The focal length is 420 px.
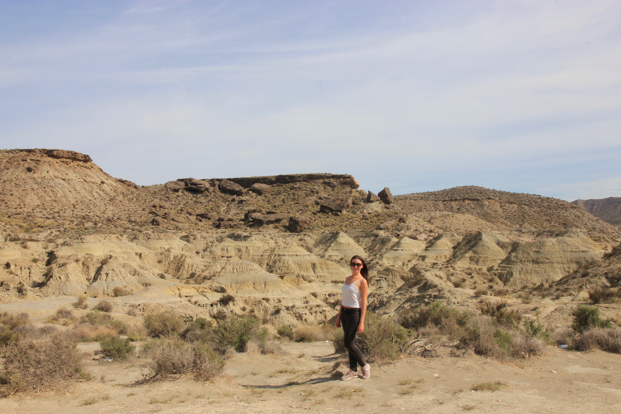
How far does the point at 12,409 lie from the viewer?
6758 millimetres

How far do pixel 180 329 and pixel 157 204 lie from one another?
53429mm

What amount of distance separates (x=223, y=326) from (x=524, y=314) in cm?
1393

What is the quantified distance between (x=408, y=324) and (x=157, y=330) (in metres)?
10.8

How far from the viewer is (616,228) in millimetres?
76938

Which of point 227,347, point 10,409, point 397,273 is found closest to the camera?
point 10,409

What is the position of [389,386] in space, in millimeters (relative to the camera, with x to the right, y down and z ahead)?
(1506, 3416, 8031)

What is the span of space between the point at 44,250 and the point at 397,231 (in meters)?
42.0

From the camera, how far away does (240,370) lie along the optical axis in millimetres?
10648

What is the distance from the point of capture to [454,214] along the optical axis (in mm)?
75062

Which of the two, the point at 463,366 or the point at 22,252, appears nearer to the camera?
the point at 463,366

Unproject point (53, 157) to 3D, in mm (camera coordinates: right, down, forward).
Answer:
(-40695, -7810, 66562)

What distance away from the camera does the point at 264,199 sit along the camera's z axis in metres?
76.8

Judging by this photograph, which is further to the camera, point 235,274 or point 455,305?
point 235,274

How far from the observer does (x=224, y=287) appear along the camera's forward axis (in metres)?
34.6

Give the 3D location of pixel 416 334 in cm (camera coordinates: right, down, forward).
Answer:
(318, 380, 1261)

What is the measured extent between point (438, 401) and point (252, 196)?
72.1 metres

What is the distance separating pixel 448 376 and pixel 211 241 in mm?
44899

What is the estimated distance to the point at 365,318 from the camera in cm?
1111

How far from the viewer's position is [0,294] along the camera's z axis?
2634 centimetres

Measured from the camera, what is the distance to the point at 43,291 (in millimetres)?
28203

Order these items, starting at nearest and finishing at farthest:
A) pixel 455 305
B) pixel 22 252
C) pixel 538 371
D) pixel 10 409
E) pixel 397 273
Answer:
1. pixel 10 409
2. pixel 538 371
3. pixel 455 305
4. pixel 22 252
5. pixel 397 273

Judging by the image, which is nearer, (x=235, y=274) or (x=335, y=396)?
(x=335, y=396)
